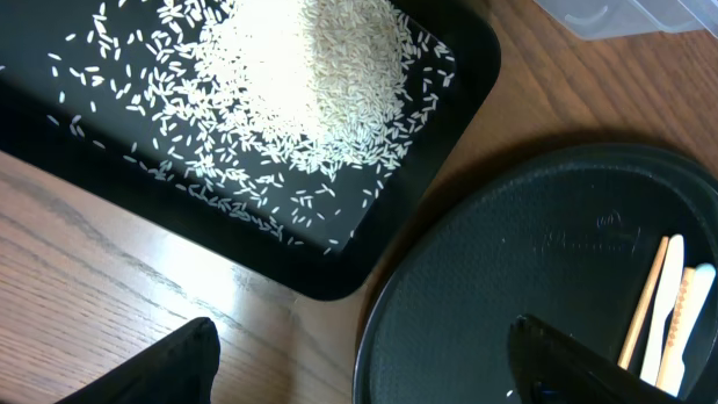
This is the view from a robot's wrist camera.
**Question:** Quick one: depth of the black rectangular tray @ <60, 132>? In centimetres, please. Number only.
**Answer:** 21.9

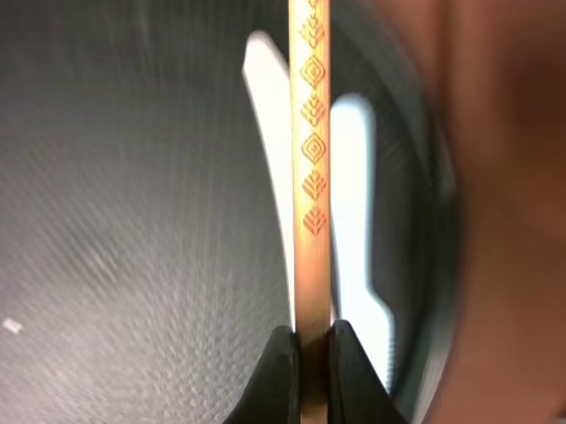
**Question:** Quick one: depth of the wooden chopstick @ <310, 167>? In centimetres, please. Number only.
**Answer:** 8.3

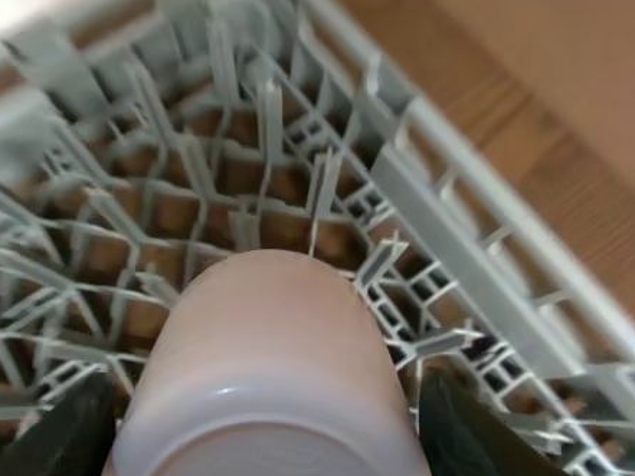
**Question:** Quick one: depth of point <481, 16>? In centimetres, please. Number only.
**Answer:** 36.6

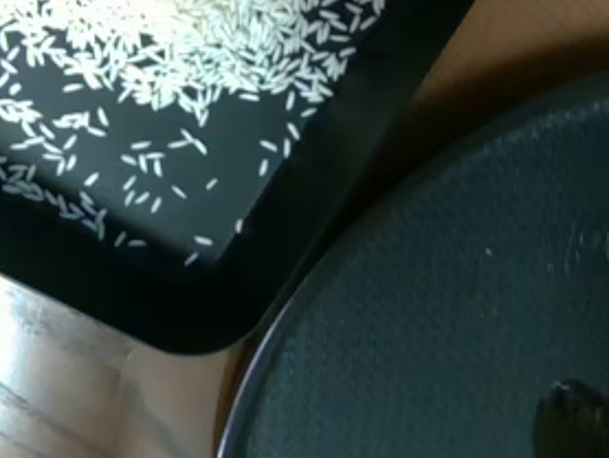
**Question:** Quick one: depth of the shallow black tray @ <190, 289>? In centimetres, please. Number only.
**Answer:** 25.7

